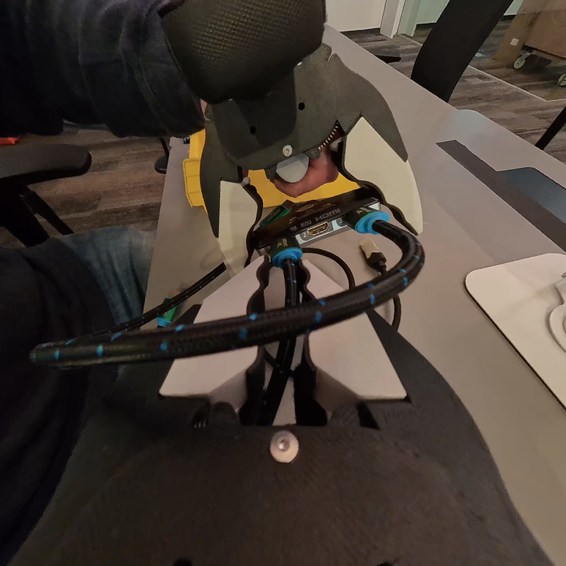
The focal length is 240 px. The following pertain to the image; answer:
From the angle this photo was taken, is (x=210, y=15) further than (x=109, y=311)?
No

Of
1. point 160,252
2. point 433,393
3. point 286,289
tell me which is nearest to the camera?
point 433,393

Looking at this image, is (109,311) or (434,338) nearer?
(434,338)

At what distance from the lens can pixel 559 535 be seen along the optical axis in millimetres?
176

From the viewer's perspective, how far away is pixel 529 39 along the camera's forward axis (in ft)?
8.252

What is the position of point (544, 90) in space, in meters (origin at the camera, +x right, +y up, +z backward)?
(2.593, 1.912, -2.356)

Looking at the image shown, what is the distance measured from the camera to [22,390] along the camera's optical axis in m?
0.208

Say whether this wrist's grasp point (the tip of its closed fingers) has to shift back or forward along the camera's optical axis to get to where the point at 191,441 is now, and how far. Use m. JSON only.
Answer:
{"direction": "back", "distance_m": 0.102}

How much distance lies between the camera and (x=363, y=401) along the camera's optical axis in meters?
0.063

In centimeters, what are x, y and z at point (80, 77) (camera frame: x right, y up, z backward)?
(-18.5, 18.7, -21.6)

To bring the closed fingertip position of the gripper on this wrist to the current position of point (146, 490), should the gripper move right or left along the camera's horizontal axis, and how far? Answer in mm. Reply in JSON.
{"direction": "left", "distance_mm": 25}

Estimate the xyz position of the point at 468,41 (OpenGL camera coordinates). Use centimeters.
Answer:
(61.4, 79.9, -78.6)

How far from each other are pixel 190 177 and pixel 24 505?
369 millimetres

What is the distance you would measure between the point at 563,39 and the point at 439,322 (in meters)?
3.931

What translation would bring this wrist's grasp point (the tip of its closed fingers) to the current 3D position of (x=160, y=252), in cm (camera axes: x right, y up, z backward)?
(-18.5, 3.1, -20.5)

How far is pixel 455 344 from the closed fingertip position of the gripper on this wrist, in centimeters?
23.4

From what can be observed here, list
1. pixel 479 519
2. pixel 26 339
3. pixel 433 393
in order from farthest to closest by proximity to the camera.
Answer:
pixel 26 339 → pixel 433 393 → pixel 479 519

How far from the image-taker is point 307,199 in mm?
402

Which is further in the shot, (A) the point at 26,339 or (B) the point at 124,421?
(A) the point at 26,339

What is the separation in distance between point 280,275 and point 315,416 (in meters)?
0.174

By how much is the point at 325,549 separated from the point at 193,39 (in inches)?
4.37

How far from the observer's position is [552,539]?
175 mm

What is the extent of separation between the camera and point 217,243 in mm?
364

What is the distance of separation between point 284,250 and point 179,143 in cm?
57.2

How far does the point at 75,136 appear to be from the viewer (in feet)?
7.186

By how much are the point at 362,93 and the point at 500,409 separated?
0.292 meters

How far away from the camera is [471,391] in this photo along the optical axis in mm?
234
